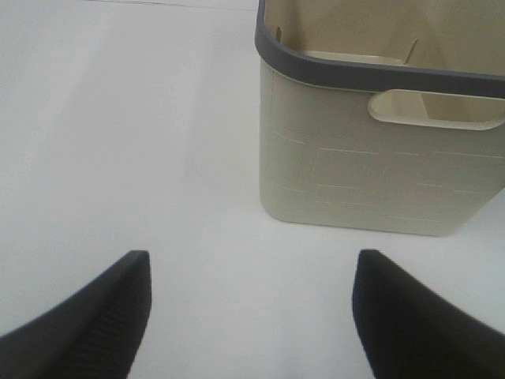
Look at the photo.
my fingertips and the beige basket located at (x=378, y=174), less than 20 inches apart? yes
